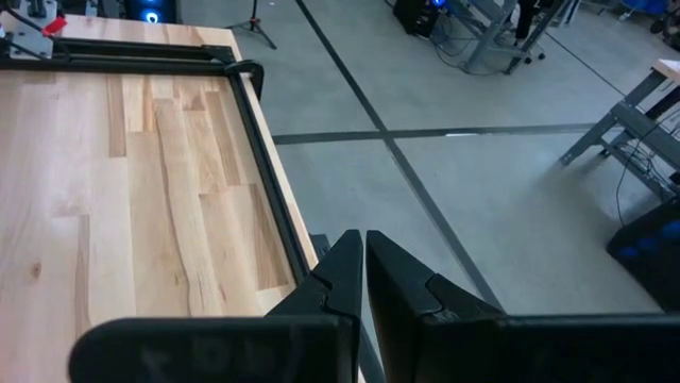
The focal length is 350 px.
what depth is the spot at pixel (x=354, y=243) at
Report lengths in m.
0.094 m

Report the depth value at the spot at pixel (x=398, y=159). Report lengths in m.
2.072 m

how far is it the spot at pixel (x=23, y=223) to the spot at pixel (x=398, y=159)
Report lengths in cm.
183.5 cm

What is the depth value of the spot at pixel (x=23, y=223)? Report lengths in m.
0.406 m

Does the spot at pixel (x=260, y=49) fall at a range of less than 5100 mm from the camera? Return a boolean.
True

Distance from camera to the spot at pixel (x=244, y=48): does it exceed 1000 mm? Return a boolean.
True

